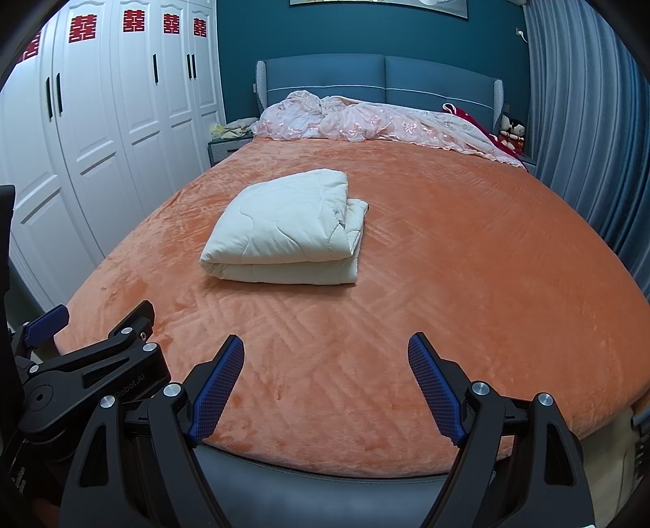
What distance is the surface at (401,418) from the camera at? Roughly is fine.

The depth is 24 centimeters.

Which is more close to camera, the surface at (144,172) or the surface at (508,97)?

It's the surface at (144,172).

Estimate how far from the lens the surface at (216,327) is. Roughly is fine.

35 centimeters.

what is distance of the blue headboard near (382,77) to the camera
Roughly is fine.

Somewhere near 142 centimeters.

Compared to the surface at (466,364), how much farther from the lens is the crumpled pink embroidered coverlet near (366,122)? Roughly is fine.

I'd say 99 centimeters.

what depth is the surface at (356,57) at
Roughly is fine.

136 centimeters.

What is the depth value of the surface at (475,377)? Roughly is fine.

The surface at (475,377) sits about 26 centimeters away.

What's the as-the-crow-flies distance from the blue headboard near (382,77) to the crumpled pink embroidered coverlet near (366,122)? Roughly is fine.

Somewhere around 61 centimeters.

